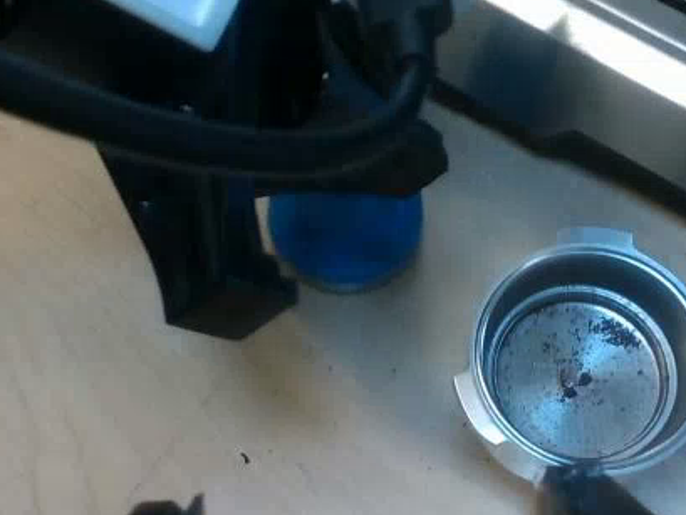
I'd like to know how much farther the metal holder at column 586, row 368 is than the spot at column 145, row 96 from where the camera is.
Around 4.5 cm.

